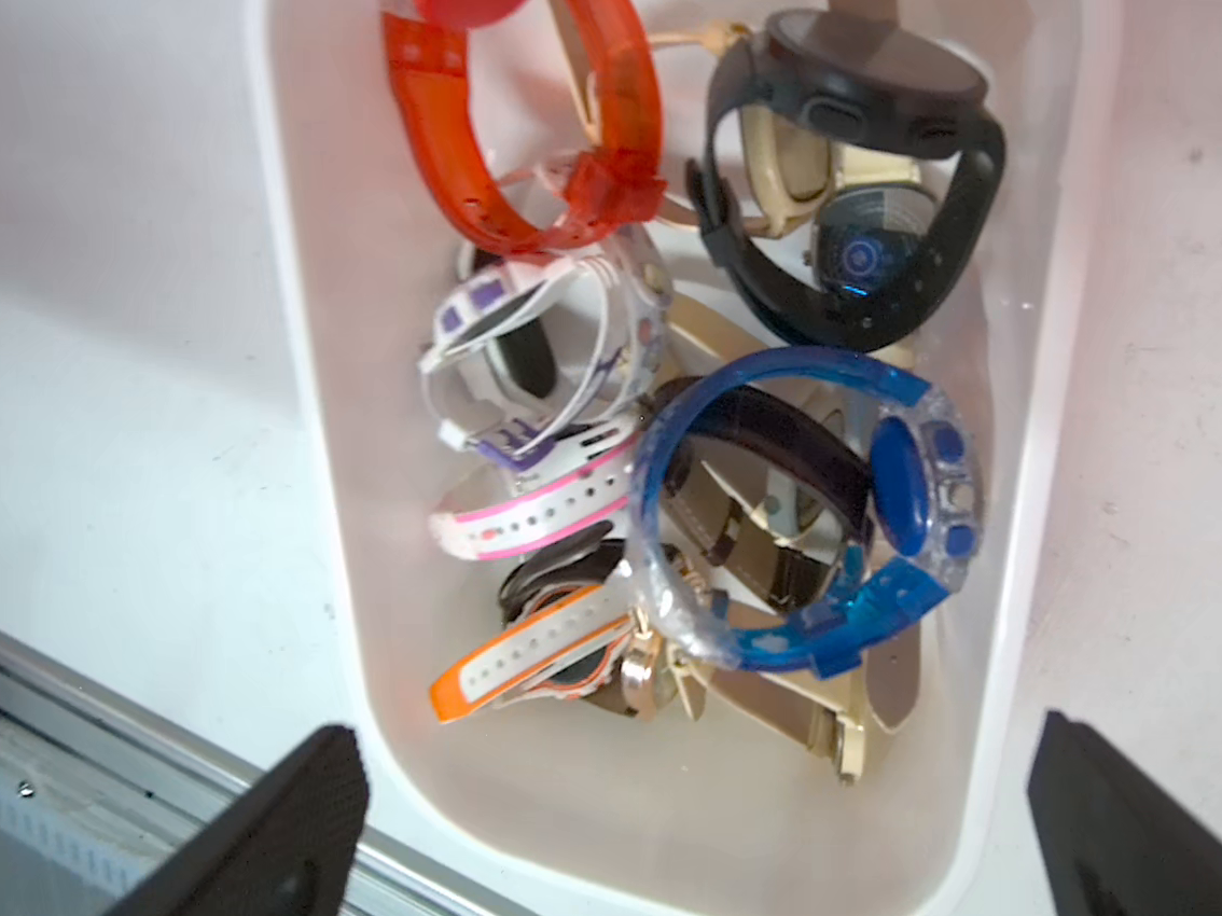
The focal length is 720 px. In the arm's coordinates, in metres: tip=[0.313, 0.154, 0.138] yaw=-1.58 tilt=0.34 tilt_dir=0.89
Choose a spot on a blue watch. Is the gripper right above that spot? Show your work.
Blue watch: pixel (926, 490)
Going straight down, the gripper lands at: (809, 490)
Error right in the image ~ 0.027 m
Error up in the image ~ 0.009 m
Image right, in the arm's axes = (cos(yaw), sin(yaw)) = (cos(-1.58), sin(-1.58)) = (-0.009, -1.000)
Image up, in the arm's axes = (-sin(yaw), cos(yaw)) = (1.000, -0.009)
Move = error right * image right + error up * image up = 0.027 * (-0.009, -1.000) + 0.009 * (1.000, -0.009) = (0.009, -0.027) m
Target = tip + move = (0.313, 0.154) + (0.009, -0.027) = (0.322, 0.127) m
Length of the move = sqrt(0.009**2 + (-0.027)**2) = 0.028 m
Lined up (within 0.02 m)? 0.028 >= 0.02, so no
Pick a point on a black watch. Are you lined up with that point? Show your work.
Black watch: pixel (853, 77)
Going straight down, the gripper lands at: (809, 490)
Error right in the image ~ 0.008 m
Error up in the image ~ 0.085 m
Image right, in the arm's axes = (cos(yaw), sin(yaw)) = (cos(-1.58), sin(-1.58)) = (-0.009, -1.000)
Image up, in the arm's axes = (-sin(yaw), cos(yaw)) = (1.000, -0.009)
Move = error right * image right + error up * image up = 0.008 * (-0.009, -1.000) + 0.085 * (1.000, -0.009) = (0.085, -0.009) m
Target = tip + move = (0.313, 0.154) + (0.085, -0.009) = (0.398, 0.145) m
Length of the move = sqrt(0.085**2 + (-0.009)**2) = 0.085 m
Lined up (within 0.02 m)? 0.085 >= 0.02, so no
